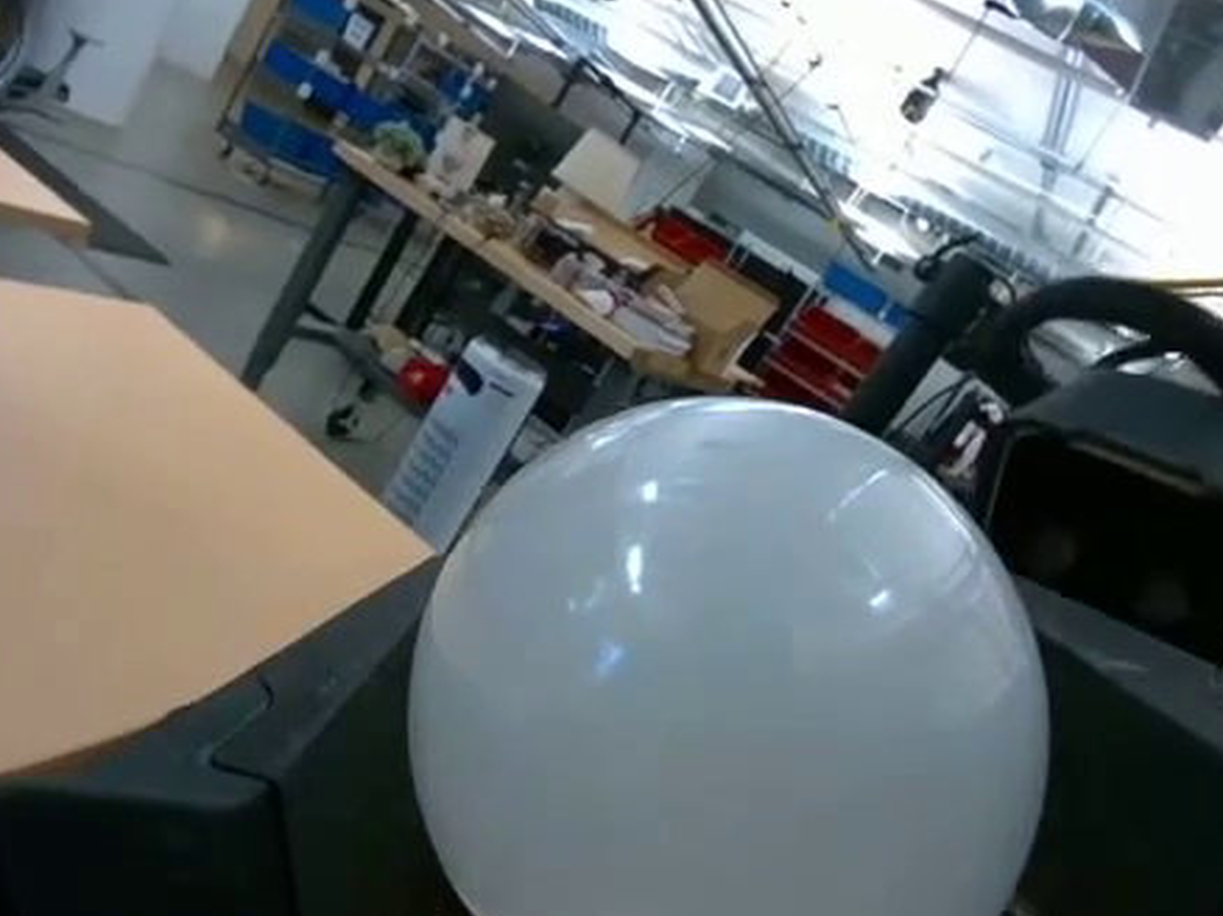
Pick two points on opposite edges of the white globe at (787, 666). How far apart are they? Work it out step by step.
True size ≈ 5.4 cm
Endpoints: (414, 666), (1037, 666)
Apparent size = 1037 - 414 = 623 px
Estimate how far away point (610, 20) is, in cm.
554.6
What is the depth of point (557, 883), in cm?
7.0
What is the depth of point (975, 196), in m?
4.89
